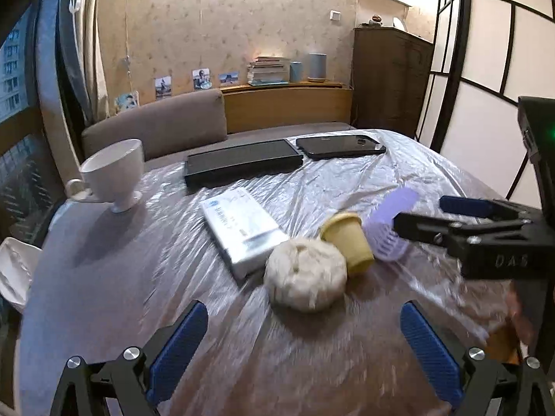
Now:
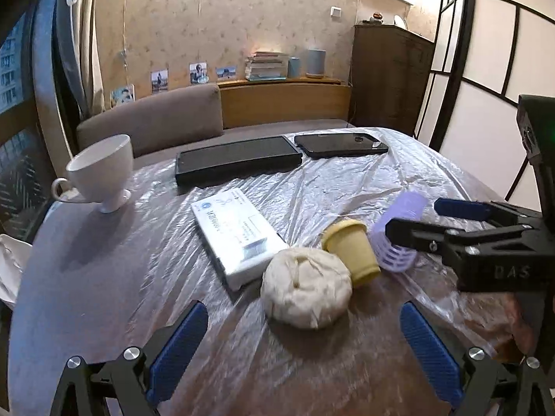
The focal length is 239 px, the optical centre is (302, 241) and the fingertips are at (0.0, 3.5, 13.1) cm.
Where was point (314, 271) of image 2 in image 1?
[312, 259]
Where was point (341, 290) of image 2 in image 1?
[337, 275]
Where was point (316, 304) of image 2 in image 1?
[313, 287]
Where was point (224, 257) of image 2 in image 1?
[231, 249]
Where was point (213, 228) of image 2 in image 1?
[220, 223]
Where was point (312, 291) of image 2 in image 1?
[310, 276]
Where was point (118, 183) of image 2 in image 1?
[129, 185]
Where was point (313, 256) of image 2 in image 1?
[312, 245]
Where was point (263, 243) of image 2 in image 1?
[266, 235]
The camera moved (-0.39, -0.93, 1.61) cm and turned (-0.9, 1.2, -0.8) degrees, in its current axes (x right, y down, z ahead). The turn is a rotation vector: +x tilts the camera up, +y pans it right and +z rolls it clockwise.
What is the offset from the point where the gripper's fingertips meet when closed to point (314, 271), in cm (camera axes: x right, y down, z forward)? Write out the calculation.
In image 1: (312, 259)
Lens distortion: small
With the camera's turn undone = (312, 259) rotated by (0.9, -1.2, 0.8) degrees = (307, 255)
Disparity in y = 255 - 271 = -16 px
Pixels from centre = 255 - 241 = 14 px
Depth = (focal length * move down - pixels from centre * move ahead) / disparity = (239 * (-0.93) - 14 * 1.61) / (-16) = (-222.27 - 22.54) / (-16) = -244.81 / (-16) = 15.3 cm
Right of the camera = (x - centre x) * depth / focal length = (314 - 302) * 15.3 / 239 = 0.8 cm
Down from the camera = (y - centre y) * depth / focal length = (271 - 241) * 15.3 / 239 = 1.9 cm
From the fingertips = (right, down, depth) - fingertips = (0.8, 1.9, 15.3) - (0.0, 3.5, 13.1) = (0.8, -1.6, 2.2) cm
Between the fingers? no
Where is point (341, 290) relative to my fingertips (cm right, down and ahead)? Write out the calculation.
In image 1: (337, 275)
Lens distortion: too large to triangulate
Estimated depth ~ 14.0 cm
Right of the camera = (x - centre x) * depth / focal length = (341 - 302) * 14.0 / 239 = 2.3 cm
Down from the camera = (y - centre y) * depth / focal length = (290 - 241) * 14.0 / 239 = 2.9 cm
From the fingertips = (right, down, depth) - fingertips = (2.3, 2.9, 14.0) - (0.0, 3.5, 13.1) = (2.3, -0.6, 0.9) cm
Between the fingers? maybe
